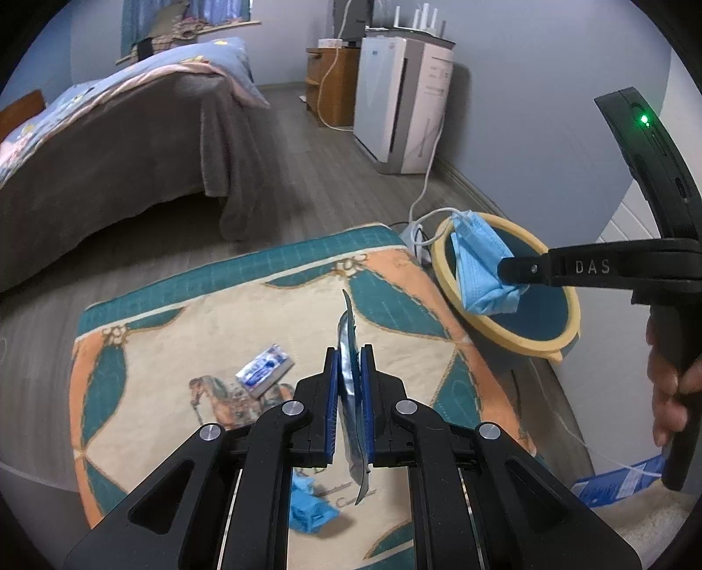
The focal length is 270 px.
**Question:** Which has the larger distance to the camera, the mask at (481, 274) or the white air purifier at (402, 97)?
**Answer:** the white air purifier

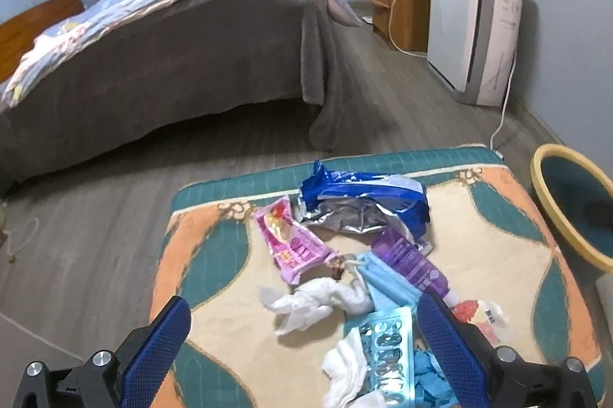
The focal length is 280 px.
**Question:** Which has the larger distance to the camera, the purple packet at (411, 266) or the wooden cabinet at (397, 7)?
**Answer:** the wooden cabinet

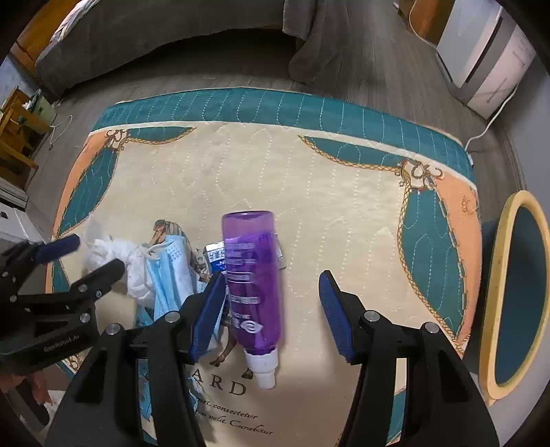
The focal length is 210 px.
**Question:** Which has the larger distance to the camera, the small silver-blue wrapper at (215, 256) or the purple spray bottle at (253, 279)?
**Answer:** the small silver-blue wrapper

